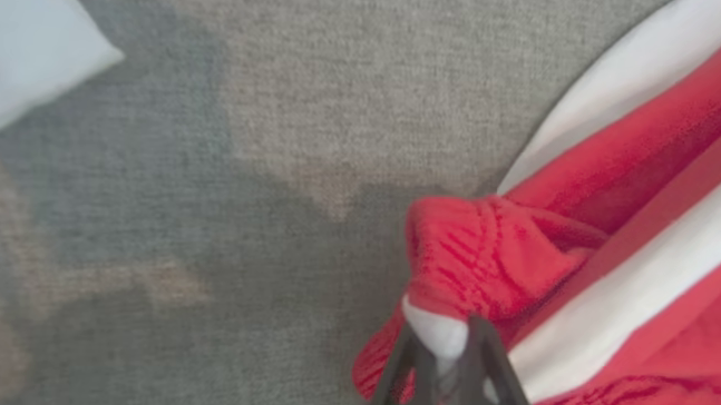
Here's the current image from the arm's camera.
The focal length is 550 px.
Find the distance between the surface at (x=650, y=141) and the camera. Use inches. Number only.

6

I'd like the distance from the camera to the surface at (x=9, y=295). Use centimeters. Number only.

12

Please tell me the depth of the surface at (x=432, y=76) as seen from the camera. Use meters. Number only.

0.15

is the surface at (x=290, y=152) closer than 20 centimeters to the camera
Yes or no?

yes

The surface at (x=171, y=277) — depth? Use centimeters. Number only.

13

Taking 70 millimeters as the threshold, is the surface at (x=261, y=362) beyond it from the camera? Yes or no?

yes

